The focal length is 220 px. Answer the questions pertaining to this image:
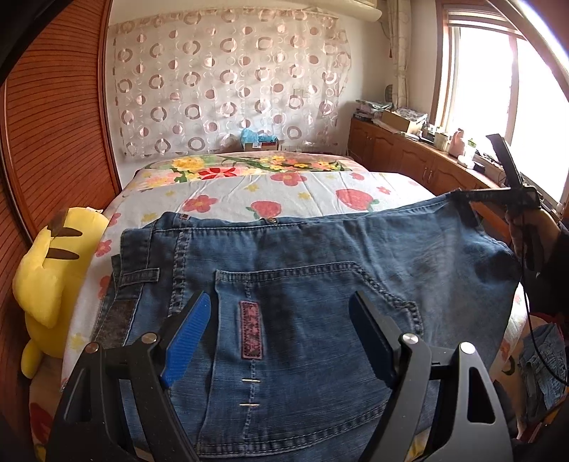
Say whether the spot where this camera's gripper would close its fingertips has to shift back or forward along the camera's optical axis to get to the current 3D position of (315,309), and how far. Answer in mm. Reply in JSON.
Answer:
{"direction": "forward", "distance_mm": 33}

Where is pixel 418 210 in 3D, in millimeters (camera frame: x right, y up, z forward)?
(211, 42, 282)

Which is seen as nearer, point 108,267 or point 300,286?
point 300,286

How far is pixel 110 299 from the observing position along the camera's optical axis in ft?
0.55

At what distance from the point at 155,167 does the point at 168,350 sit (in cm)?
128.7

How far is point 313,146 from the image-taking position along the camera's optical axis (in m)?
2.00

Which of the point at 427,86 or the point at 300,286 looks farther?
the point at 427,86

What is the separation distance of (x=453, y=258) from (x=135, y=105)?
2.18m

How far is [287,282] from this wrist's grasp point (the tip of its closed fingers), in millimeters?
50

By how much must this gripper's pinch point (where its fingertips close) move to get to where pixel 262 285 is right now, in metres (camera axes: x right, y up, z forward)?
(-0.013, -0.004, 0.046)

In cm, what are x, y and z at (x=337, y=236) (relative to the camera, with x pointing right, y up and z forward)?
(5.9, 0.2, 21.6)

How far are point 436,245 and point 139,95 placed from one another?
2.14 m

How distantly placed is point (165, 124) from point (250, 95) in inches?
30.83

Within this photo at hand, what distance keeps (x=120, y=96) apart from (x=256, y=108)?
1267 mm

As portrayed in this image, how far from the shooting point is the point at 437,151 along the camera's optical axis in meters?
1.18

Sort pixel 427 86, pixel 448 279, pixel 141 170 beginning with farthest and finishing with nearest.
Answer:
pixel 427 86 > pixel 141 170 > pixel 448 279

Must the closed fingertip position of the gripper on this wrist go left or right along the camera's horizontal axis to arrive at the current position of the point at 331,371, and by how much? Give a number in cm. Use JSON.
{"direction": "right", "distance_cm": 3.5}

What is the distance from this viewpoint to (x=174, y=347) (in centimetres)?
6.9

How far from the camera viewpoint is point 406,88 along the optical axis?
56.65 inches

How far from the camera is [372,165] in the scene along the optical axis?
180.3 centimetres

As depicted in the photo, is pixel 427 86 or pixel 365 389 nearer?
pixel 365 389

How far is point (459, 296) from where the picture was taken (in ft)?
0.56

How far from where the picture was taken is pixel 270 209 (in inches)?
12.28

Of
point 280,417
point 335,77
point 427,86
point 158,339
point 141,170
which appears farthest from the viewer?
point 335,77

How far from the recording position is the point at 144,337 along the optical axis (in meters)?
0.07

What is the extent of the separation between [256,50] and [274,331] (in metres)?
2.05

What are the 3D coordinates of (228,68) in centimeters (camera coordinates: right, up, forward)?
(-41.9, 142.2, 139.7)
